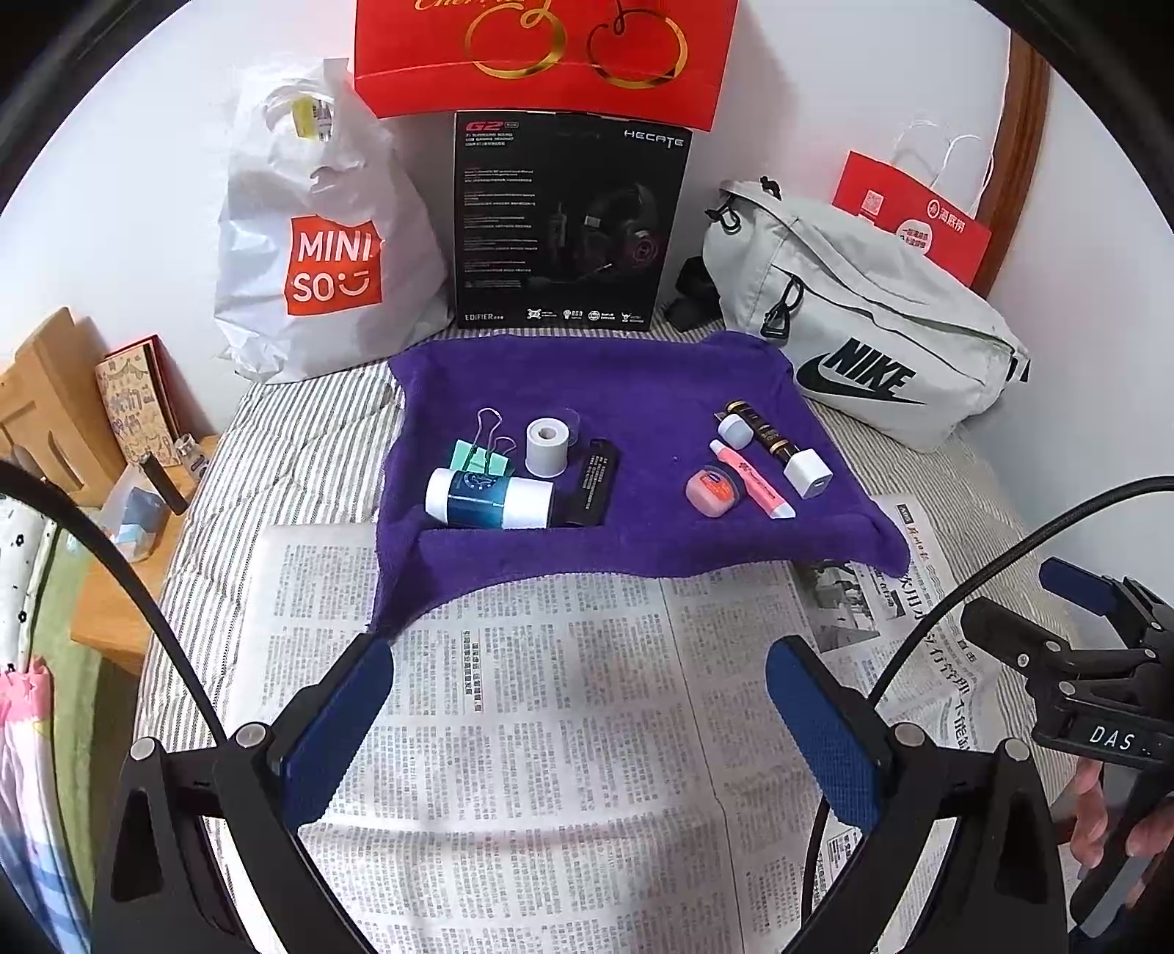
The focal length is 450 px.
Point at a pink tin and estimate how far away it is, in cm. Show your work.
Position in the image: (709, 492)
Edges: (700, 471), (731, 509)
Apparent size = √((731 − 700)² + (509 − 471)²) = 49 px
Actual size ≈ 3.4 cm
Distance = focal length × actual size ÷ apparent size = 450 × 3.4 ÷ 49 = 31.2 cm
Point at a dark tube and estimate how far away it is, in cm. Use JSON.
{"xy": [759, 430], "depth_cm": 36.1}
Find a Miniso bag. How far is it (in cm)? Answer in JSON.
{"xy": [322, 243], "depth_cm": 26.6}
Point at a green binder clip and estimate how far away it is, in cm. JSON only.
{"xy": [481, 452], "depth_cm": 30.0}
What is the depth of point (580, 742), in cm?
21.1
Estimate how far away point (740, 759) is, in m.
0.208
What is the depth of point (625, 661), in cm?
24.4
